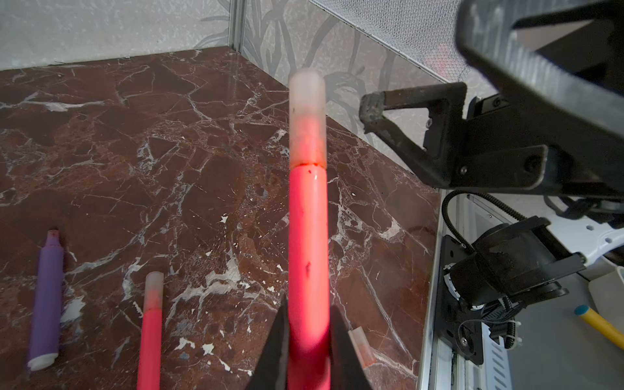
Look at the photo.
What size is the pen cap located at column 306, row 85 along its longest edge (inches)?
1.4 in
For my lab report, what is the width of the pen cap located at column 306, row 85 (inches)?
0.6 in
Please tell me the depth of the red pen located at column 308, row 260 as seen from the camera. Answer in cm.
7.7 cm
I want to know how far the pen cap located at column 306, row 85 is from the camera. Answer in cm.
8.5 cm
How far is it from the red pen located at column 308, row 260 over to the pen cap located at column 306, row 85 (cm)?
6.2 cm
